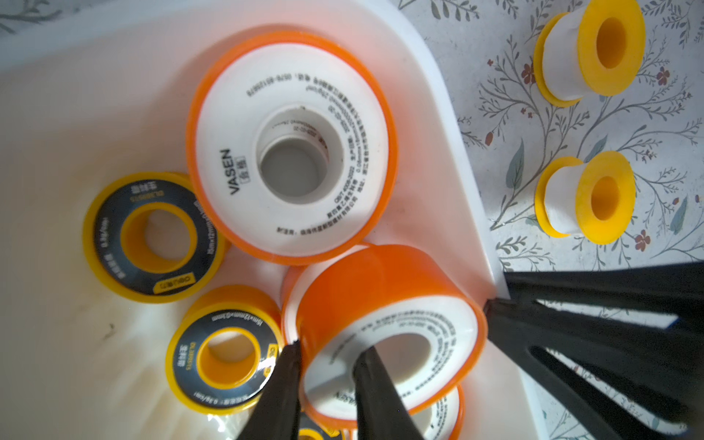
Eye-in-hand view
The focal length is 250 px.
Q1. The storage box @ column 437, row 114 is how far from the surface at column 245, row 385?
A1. 14.1 cm

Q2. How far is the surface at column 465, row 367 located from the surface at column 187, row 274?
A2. 11.7 cm

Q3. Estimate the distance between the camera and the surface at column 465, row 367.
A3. 8.8 cm

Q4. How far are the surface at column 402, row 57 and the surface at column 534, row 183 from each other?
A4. 14.9 cm

